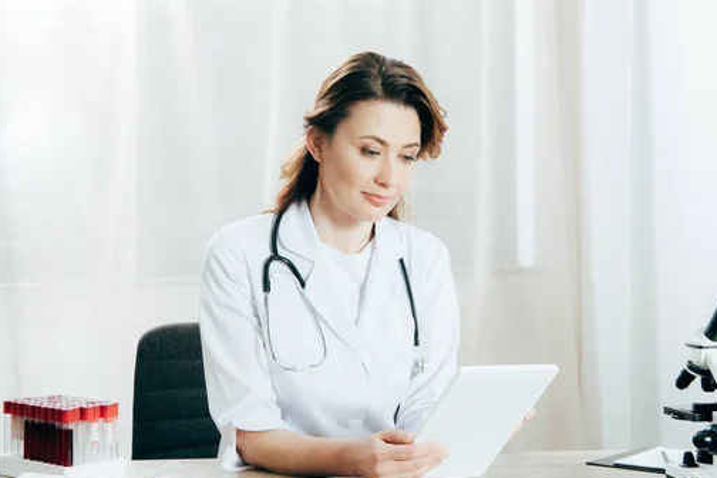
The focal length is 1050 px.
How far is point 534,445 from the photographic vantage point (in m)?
3.20

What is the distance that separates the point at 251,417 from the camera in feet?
6.21

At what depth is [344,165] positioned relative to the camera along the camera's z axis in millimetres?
2057

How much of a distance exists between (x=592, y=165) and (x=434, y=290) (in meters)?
1.14

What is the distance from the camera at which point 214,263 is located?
2.03 metres

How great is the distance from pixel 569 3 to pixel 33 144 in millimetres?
1648

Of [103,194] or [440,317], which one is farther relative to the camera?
[103,194]

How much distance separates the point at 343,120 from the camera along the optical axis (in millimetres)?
2077

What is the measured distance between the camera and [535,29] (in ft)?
10.4

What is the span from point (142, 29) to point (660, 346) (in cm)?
180

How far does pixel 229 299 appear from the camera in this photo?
1.99 metres

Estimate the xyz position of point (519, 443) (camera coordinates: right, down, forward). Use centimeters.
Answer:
(50, 63, 320)

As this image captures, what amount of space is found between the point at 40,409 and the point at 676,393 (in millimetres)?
2034

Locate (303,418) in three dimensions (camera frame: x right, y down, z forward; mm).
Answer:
(-108, 354, 2059)

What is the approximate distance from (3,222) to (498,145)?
57.9 inches

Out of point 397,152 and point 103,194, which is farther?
point 103,194

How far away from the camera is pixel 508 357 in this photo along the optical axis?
3141 mm

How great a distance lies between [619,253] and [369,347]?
135 centimetres

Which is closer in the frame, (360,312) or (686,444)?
(360,312)

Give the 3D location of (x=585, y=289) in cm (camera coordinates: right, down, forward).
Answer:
(68, 15, 314)

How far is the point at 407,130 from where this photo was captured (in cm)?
207
